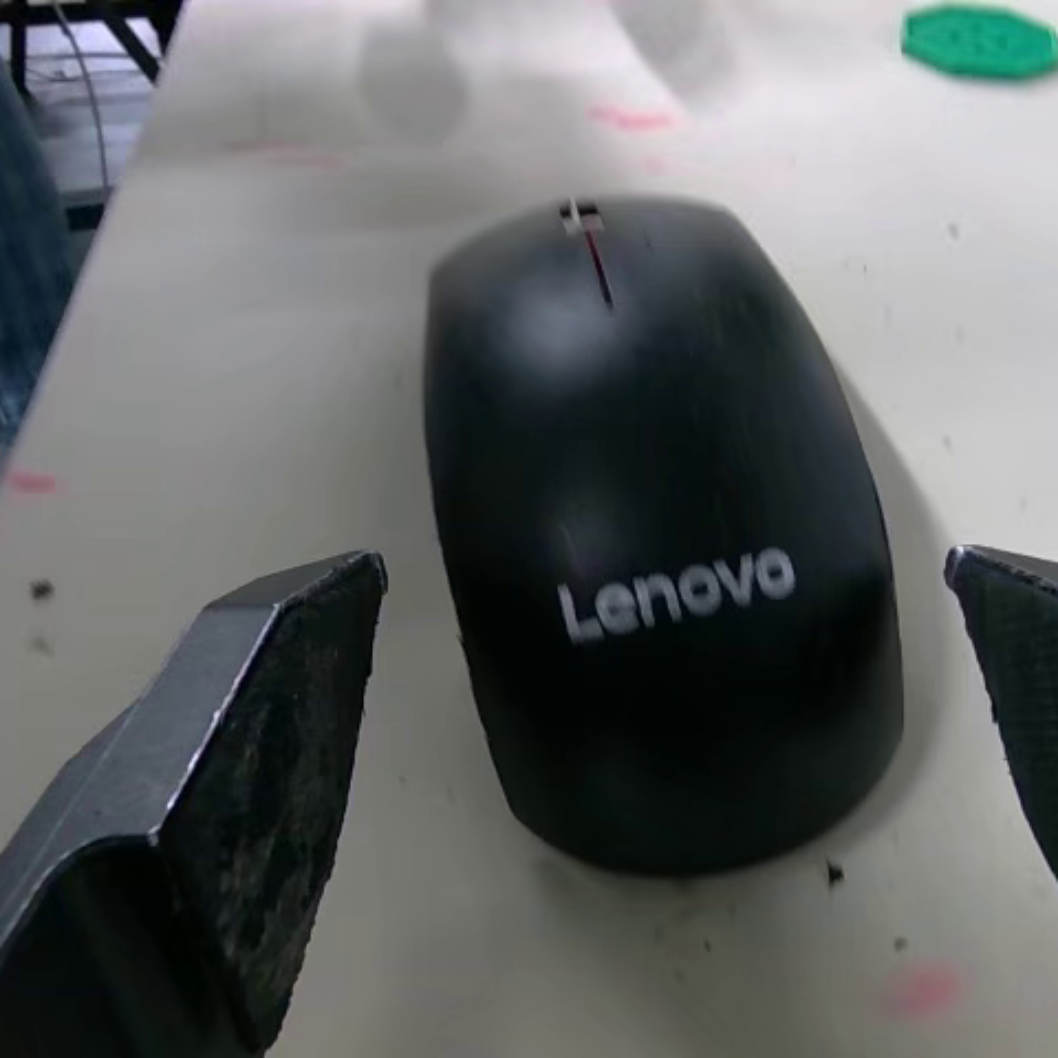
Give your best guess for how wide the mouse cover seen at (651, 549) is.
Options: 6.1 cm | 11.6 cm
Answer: 6.1 cm
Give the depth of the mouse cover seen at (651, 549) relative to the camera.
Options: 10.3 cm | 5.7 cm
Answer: 10.3 cm
